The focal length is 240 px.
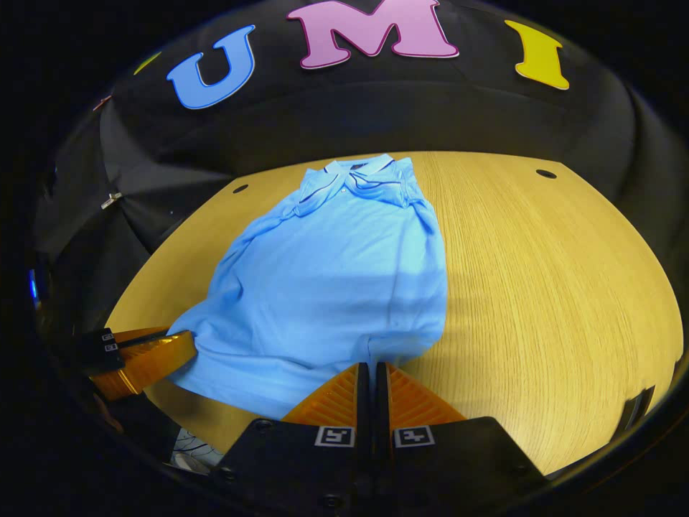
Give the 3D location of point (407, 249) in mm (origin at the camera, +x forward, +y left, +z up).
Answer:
(267, -75, 12)

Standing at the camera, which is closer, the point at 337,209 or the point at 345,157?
the point at 337,209

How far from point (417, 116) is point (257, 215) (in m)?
0.47

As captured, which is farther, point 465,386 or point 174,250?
point 174,250

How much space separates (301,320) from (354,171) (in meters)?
0.41

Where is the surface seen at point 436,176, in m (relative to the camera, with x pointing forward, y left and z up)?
(0.420, -0.184, 0.195)

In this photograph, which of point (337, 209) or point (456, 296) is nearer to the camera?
point (456, 296)

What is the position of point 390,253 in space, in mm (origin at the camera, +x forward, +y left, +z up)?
(270, -55, 7)

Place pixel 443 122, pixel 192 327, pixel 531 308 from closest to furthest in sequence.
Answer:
pixel 531 308
pixel 192 327
pixel 443 122

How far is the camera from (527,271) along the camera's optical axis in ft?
0.64

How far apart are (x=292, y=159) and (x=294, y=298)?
59.4 centimetres

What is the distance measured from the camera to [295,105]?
473 mm

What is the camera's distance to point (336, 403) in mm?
86

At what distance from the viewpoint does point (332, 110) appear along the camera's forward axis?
1.575 ft

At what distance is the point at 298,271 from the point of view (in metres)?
0.28

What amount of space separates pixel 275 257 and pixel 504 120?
63.3 centimetres

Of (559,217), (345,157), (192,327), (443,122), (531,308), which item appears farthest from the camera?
(345,157)

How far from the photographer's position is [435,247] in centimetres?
25.4

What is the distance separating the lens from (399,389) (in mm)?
97

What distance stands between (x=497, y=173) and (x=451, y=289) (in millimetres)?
370

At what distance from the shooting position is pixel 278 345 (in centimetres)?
19.4

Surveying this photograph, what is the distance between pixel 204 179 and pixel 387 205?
0.73 metres

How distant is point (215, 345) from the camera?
0.19 m
